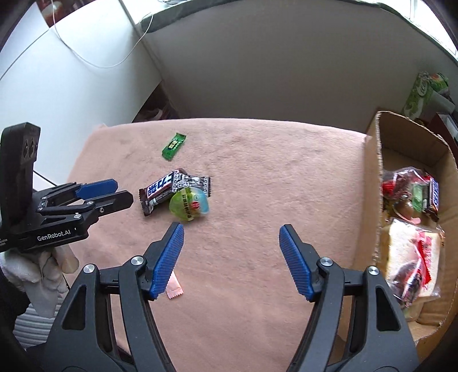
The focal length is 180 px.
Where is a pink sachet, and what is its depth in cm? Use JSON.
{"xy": [174, 290], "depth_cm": 17.2}
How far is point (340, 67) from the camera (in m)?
0.439
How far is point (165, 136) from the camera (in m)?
0.287
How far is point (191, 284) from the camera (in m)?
0.175
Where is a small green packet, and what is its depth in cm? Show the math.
Position in the image: (169, 151)
Opposite edges: (164, 158), (181, 133)
Size in the image = sqrt((181 - 164)^2 + (158 - 133)^2) = 30 px
Actual size: about 4.8 cm
Distance from the camera = focal length * actual size / size in the image = 180 * 4.8 / 30 = 28.8 cm
